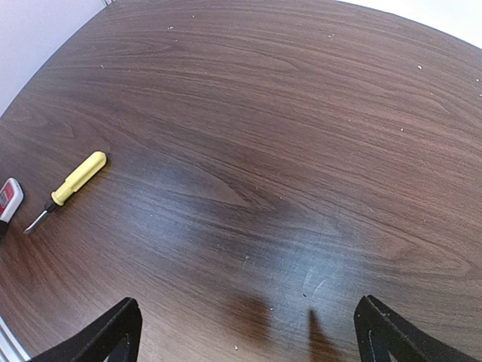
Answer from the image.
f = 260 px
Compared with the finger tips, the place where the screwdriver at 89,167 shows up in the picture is higher.
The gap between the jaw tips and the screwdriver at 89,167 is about 25 centimetres.
